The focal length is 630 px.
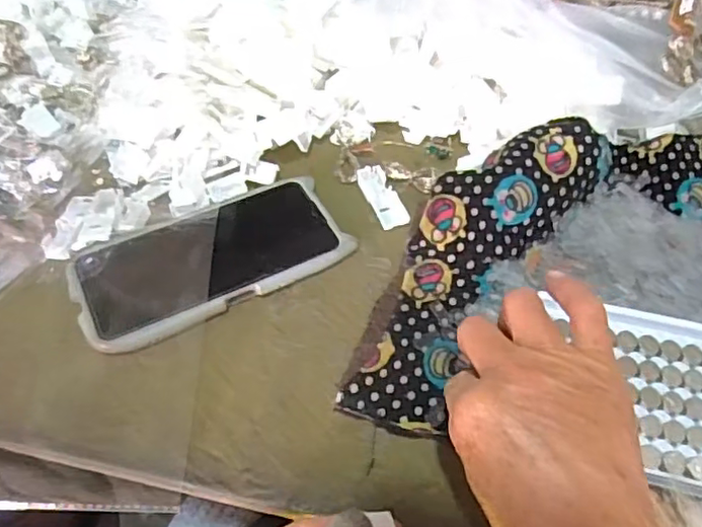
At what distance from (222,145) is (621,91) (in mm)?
293

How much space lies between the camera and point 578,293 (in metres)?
0.29

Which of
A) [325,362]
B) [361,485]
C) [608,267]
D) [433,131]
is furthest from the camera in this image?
[433,131]

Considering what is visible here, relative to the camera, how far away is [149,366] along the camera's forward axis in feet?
1.21

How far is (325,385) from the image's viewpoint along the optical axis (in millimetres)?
361

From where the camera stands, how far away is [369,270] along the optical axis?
419 mm

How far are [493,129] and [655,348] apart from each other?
0.22 meters

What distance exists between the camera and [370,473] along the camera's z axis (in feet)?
1.08

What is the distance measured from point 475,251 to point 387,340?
0.281 feet

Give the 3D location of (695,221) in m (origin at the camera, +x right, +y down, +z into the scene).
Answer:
(0.237, -0.029, 0.432)

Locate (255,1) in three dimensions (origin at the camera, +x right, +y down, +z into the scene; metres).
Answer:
(-0.079, -0.219, 0.523)

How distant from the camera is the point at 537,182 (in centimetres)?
41.4

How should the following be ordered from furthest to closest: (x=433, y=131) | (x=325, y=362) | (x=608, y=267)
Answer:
1. (x=433, y=131)
2. (x=608, y=267)
3. (x=325, y=362)

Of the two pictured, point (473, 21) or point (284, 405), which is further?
point (473, 21)

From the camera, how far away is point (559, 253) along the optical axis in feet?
1.38

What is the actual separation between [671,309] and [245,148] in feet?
1.01

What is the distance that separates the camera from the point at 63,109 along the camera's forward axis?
461 mm

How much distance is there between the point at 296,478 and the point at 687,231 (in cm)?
30.8

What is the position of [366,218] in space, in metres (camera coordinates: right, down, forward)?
(0.011, -0.032, 0.445)

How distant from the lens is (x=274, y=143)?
1.517ft

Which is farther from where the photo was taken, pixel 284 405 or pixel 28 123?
pixel 28 123

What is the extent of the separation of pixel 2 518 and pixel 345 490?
0.34 m

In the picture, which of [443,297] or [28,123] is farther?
[28,123]
